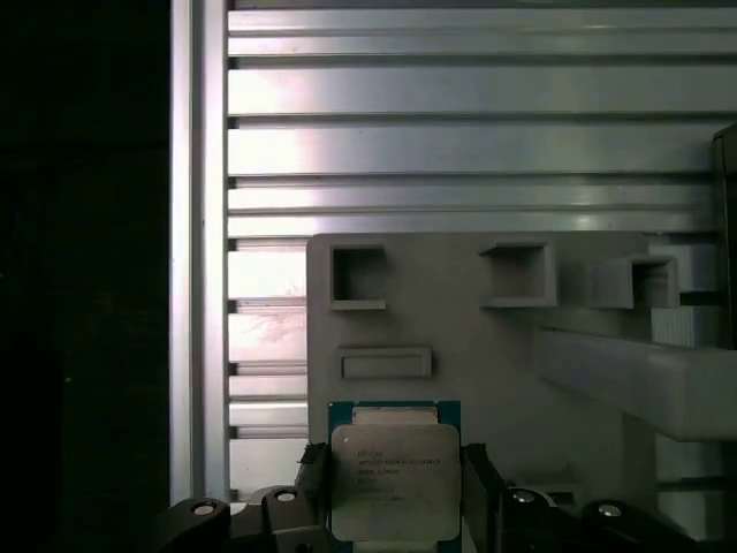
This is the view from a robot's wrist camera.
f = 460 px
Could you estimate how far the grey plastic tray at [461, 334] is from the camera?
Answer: 286mm
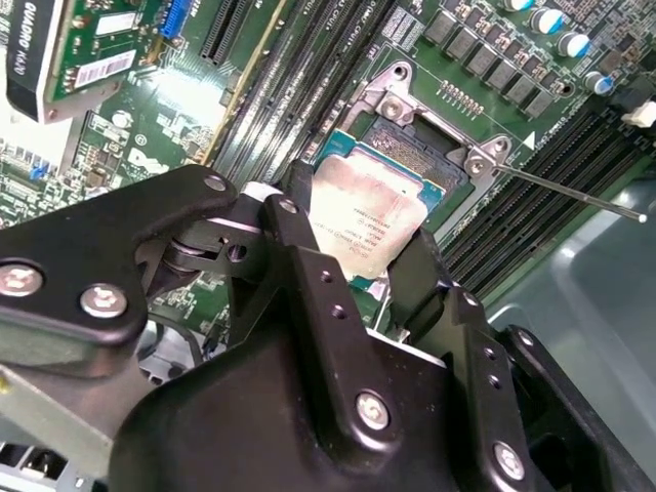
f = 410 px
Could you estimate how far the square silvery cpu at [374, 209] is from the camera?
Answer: 149mm
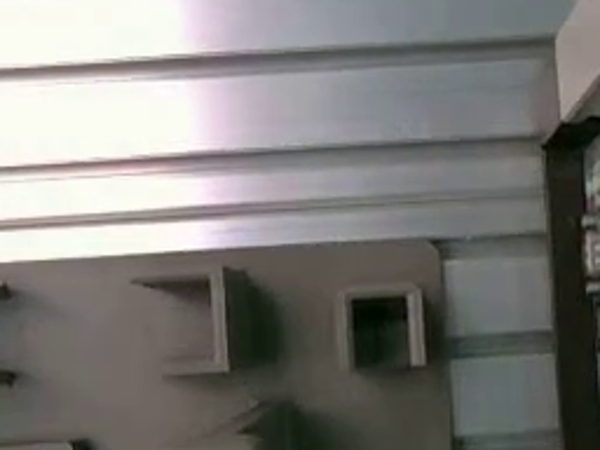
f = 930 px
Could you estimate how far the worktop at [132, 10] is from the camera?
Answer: 394mm
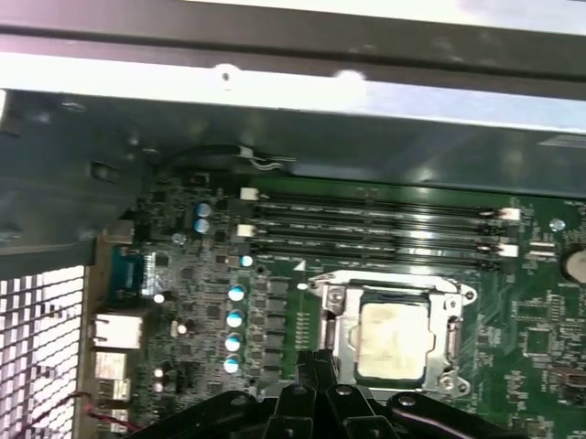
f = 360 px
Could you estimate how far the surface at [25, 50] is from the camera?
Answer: 67mm
